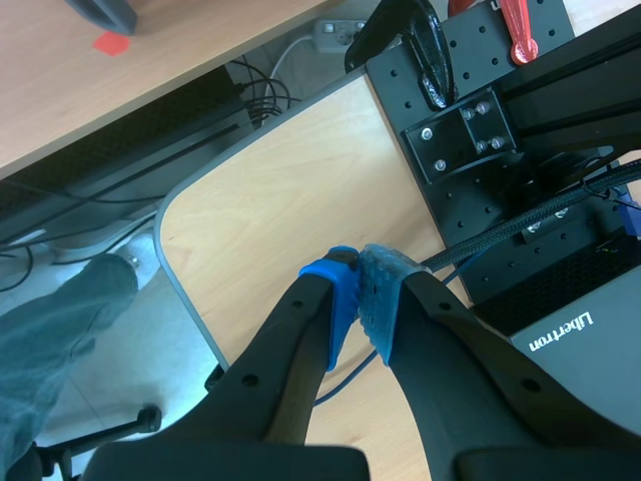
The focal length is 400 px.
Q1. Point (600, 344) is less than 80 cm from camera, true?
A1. Yes.

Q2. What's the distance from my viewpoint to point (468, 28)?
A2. 35 cm.

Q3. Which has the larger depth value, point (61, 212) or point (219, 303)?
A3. Point (61, 212).

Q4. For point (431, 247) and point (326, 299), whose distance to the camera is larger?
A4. Point (431, 247).

